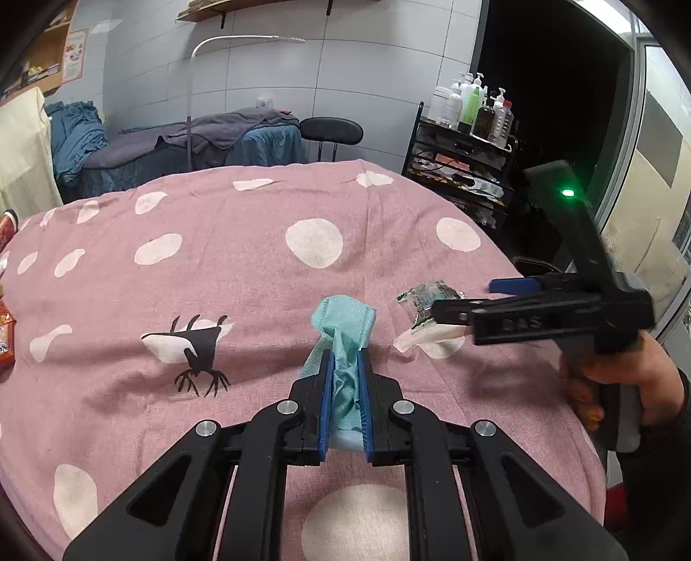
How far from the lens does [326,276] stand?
0.282 meters

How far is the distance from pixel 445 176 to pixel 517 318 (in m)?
0.681

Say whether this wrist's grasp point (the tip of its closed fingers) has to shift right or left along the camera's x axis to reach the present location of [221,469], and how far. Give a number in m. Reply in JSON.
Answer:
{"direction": "left", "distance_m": 0.036}

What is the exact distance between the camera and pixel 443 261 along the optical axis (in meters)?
0.306

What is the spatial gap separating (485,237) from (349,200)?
20.3 centimetres

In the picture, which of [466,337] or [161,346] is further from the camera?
[466,337]

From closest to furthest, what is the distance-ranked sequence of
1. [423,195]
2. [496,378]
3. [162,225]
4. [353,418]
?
[353,418], [496,378], [162,225], [423,195]

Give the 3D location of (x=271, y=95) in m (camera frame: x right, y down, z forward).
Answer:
(-0.421, -1.082, 1.135)

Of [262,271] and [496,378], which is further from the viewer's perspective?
[262,271]

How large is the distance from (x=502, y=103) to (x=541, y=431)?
958 mm

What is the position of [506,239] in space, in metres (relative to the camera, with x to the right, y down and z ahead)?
(1.578, -0.505, 2.258)

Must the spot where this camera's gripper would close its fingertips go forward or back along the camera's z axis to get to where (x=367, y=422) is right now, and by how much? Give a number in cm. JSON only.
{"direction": "back", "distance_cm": 5.6}

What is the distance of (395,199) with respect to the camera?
14.42 inches

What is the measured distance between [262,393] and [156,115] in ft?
7.420

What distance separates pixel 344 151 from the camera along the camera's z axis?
1.277m

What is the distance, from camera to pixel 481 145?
2.283 ft

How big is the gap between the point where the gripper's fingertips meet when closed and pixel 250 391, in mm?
69

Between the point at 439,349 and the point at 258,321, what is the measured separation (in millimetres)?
143

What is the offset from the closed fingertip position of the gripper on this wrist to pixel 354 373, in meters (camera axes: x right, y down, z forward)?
(0.003, 0.002, -0.018)

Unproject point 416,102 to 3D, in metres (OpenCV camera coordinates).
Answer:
(0.336, -0.911, 1.024)

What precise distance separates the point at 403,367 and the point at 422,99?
51.96 inches

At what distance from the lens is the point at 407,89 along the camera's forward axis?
98.9 cm

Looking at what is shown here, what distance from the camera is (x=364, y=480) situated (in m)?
0.112

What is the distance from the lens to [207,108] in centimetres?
122.3

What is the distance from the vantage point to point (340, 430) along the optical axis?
3.89 inches

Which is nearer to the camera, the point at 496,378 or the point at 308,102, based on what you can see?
the point at 496,378

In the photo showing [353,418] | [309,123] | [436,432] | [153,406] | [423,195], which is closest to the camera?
[436,432]
